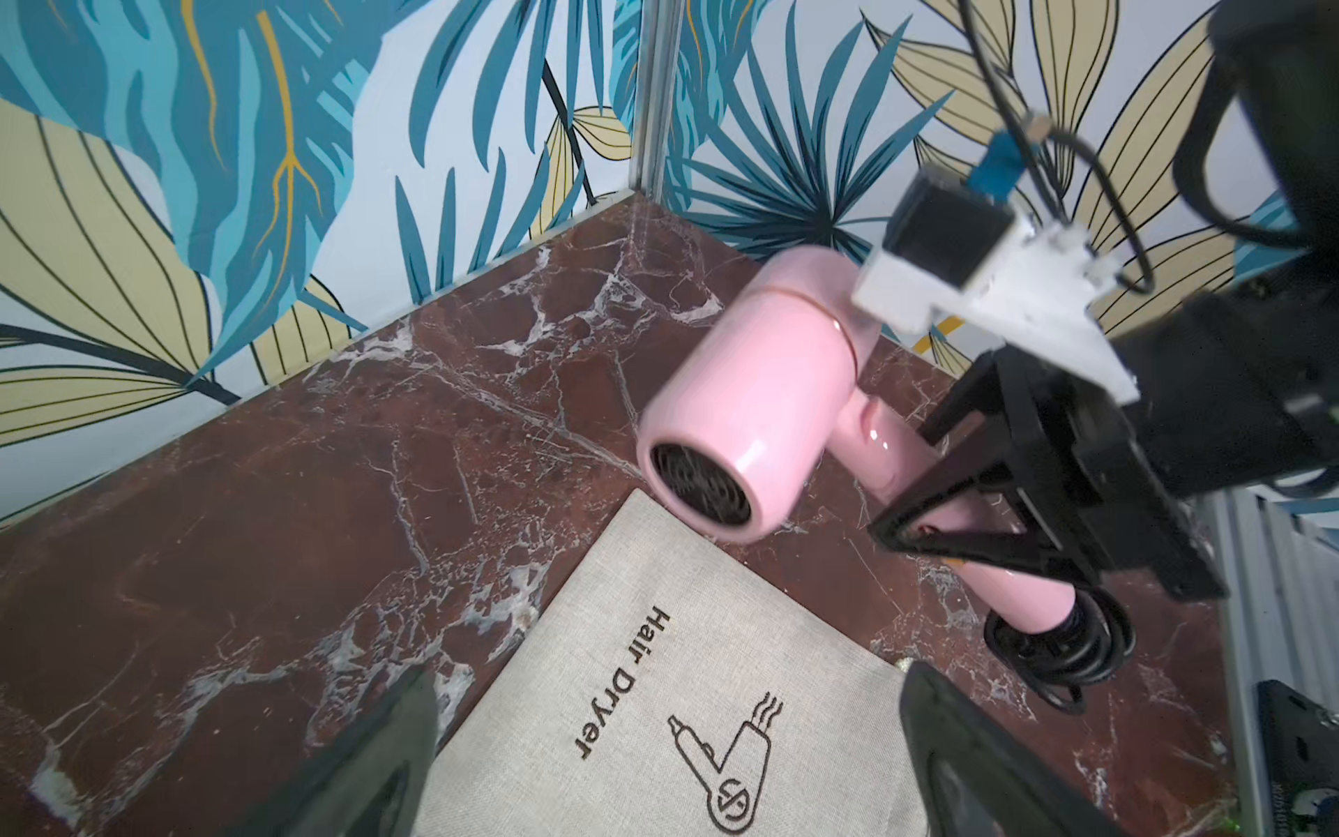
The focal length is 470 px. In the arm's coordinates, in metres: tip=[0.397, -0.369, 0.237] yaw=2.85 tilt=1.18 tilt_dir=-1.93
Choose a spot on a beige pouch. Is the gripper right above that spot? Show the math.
Beige pouch: at (651, 688)
Spot straight below the gripper: (600, 787)
Offset right in the picture ≈ 0.027 m
Offset up in the picture ≈ 0.046 m
Picture right, in the arm's axes = (cos(yaw), sin(yaw)) = (cos(2.85), sin(2.85)) = (-0.958, 0.287)
Picture up, in the arm's axes = (-sin(yaw), cos(yaw)) = (-0.287, -0.958)
Move = offset right * picture right + offset up * picture up = 0.027 * (-0.958, 0.287) + 0.046 * (-0.287, -0.958) = (-0.039, -0.036) m
Target = tip + move = (0.397, -0.369) + (-0.039, -0.036) = (0.358, -0.405) m
Distance to move = sqrt((-0.039)^2 + (-0.036)^2) = 0.053 m
Lined up (within 0.02 m)? 0.053 >= 0.02, so no
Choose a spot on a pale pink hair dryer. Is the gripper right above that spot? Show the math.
Pale pink hair dryer: at (752, 406)
Spot straight below the gripper: (600, 787)
Offset right in the picture ≈ 0.033 m
Offset up in the picture ≈ 0.090 m
Picture right, in the arm's axes = (cos(yaw), sin(yaw)) = (cos(2.85), sin(2.85)) = (-0.958, 0.287)
Picture up, in the arm's axes = (-sin(yaw), cos(yaw)) = (-0.287, -0.958)
Move = offset right * picture right + offset up * picture up = 0.033 * (-0.958, 0.287) + 0.090 * (-0.287, -0.958) = (-0.057, -0.077) m
Target = tip + move = (0.397, -0.369) + (-0.057, -0.077) = (0.340, -0.446) m
Distance to move = sqrt((-0.057)^2 + (-0.077)^2) = 0.096 m
Lined up (within 0.02 m)? 0.096 >= 0.02, so no
